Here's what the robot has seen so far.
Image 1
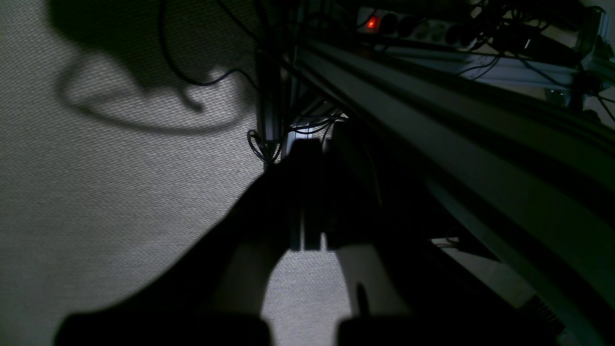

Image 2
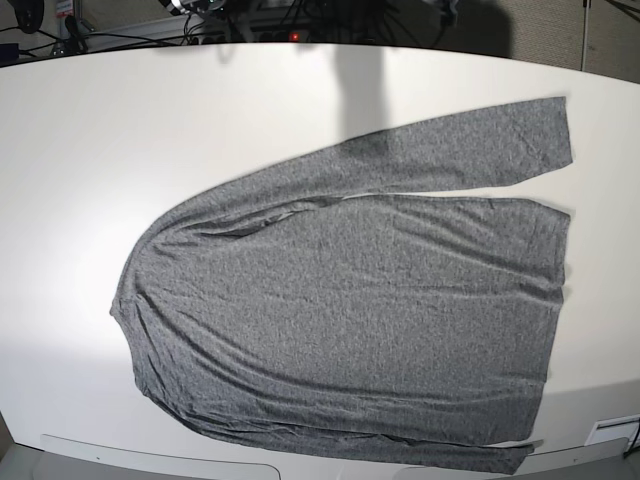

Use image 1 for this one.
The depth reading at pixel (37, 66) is 0.46 metres.
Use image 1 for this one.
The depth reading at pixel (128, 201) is 0.62 metres.
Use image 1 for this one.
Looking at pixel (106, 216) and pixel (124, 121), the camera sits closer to pixel (124, 121).
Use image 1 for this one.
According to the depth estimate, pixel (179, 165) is 0.60 metres from the camera.
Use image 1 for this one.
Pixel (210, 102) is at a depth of 0.55 metres.
